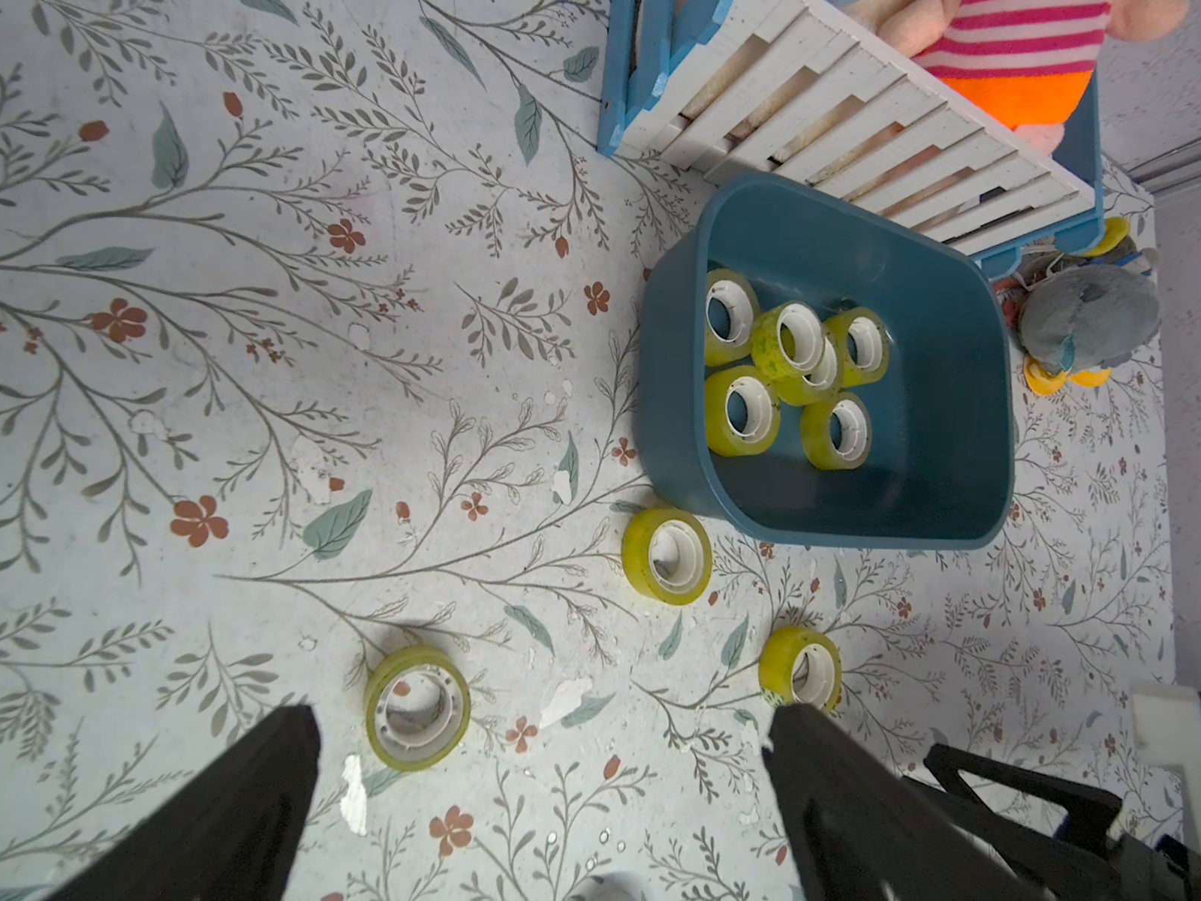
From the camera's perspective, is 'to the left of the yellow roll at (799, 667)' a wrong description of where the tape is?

no

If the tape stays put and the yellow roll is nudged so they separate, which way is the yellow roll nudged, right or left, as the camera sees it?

right

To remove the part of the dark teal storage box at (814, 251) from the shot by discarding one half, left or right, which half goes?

right

